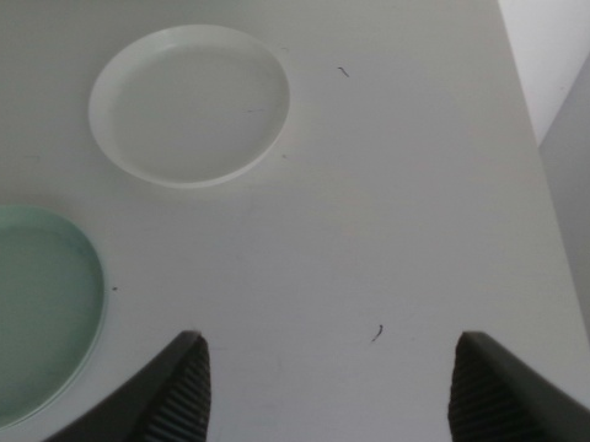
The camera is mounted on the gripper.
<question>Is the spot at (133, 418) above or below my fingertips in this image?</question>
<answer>Below.</answer>
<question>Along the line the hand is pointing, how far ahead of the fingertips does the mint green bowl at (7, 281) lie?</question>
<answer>0.30 m.</answer>
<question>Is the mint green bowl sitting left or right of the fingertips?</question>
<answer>Left.</answer>
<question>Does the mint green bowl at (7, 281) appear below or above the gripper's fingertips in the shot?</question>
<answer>Above.</answer>
